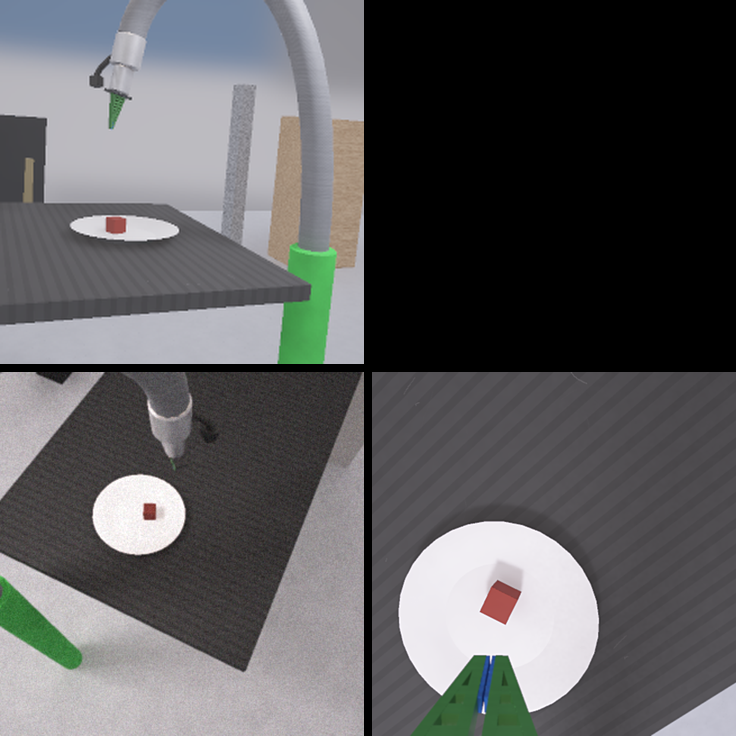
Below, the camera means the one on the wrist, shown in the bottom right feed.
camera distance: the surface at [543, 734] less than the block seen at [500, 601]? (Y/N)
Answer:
N
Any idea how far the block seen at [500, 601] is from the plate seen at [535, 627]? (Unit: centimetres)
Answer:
The segment joining the block seen at [500, 601] and the plate seen at [535, 627] has a length of 6.1 centimetres.
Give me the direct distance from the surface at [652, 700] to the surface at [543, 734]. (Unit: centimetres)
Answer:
A straight line from the surface at [652, 700] to the surface at [543, 734] would be 14.0 centimetres long.
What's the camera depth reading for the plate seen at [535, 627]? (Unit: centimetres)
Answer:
The distance between the lens and the plate seen at [535, 627] is 31.7 centimetres.
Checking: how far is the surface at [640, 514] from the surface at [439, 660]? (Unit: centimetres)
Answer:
In the real scene, the surface at [640, 514] and the surface at [439, 660] are separated by 28.5 centimetres, point to point.
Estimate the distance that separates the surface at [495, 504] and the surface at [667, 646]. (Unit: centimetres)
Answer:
The segment joining the surface at [495, 504] and the surface at [667, 646] has a length of 25.3 centimetres.
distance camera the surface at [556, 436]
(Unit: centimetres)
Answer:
From the lens, the surface at [556, 436] is about 29.1 centimetres away.
